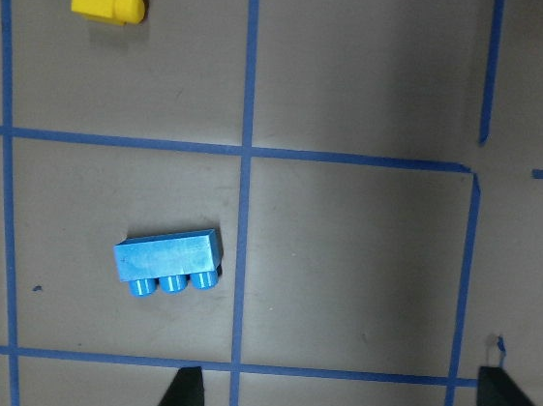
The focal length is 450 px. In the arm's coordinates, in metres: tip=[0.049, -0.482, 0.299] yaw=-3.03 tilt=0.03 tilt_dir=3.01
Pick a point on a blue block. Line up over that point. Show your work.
Blue block: at (168, 257)
Where the gripper would land: (313, 232)
Error right in the picture ≈ -0.144 m
Error up in the picture ≈ -0.016 m
Picture right, in the arm's axes = (cos(yaw), sin(yaw)) = (cos(-3.03), sin(-3.03)) = (-0.994, -0.111)
Picture up, in the arm's axes = (-sin(yaw), cos(yaw)) = (0.111, -0.994)
Move = error right × picture right + error up × picture up = -0.144 × (-0.994, -0.111) + (-0.016) × (0.111, -0.994) = (0.141, 0.032) m
Goal = tip + move = (0.049, -0.482) + (0.141, 0.032) = (0.190, -0.450) m
Length of the move = √(0.141² + 0.032²) = 0.145 m
Lined up to begin with (within 0.02 m)? 0.145 ≥ 0.02, so no
